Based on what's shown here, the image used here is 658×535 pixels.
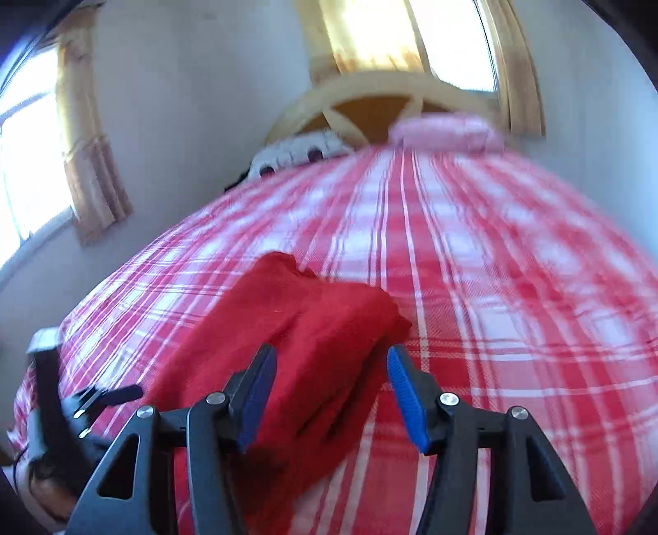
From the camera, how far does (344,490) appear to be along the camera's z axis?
12.1 cm

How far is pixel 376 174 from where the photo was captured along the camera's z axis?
2.530ft

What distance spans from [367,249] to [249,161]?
1.841 metres

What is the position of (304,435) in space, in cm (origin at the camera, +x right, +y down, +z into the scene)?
(-1.9, 10.3, 15.0)

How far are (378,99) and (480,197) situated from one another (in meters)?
1.242

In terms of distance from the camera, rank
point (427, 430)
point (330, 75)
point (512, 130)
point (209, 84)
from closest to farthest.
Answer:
point (427, 430) → point (512, 130) → point (330, 75) → point (209, 84)

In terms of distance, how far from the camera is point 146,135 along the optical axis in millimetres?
1200

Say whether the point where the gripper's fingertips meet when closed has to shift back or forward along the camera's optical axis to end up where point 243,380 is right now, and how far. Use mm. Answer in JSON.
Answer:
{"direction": "back", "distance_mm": 43}

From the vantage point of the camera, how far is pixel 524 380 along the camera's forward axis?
152 millimetres

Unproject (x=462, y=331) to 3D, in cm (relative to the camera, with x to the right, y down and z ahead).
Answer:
(12.5, 4.5, 21.5)

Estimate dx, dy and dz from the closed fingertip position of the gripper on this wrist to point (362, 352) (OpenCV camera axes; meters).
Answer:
(0.023, 0.016, 0.061)

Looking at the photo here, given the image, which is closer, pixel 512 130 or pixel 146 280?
pixel 146 280

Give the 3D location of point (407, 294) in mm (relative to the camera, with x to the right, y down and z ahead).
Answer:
(86, 12, 278)

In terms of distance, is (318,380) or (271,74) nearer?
(318,380)

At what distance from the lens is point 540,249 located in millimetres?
292

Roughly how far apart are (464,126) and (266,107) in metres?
1.379

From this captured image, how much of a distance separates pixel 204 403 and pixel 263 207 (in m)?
0.739

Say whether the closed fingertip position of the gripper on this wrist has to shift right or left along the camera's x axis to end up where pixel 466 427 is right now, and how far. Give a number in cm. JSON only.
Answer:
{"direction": "right", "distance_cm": 3.8}

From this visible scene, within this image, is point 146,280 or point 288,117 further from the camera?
point 288,117

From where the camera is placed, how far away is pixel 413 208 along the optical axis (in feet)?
1.578

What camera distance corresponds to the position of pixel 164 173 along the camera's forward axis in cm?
142.3

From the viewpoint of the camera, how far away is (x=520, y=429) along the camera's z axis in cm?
5.1

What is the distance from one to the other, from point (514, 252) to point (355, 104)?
1521 millimetres

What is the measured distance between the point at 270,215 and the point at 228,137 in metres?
1.636

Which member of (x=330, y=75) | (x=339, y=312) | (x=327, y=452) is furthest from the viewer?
(x=330, y=75)

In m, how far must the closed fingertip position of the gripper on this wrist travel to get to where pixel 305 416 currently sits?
0.063

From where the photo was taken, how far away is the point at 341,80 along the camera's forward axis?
1.250m
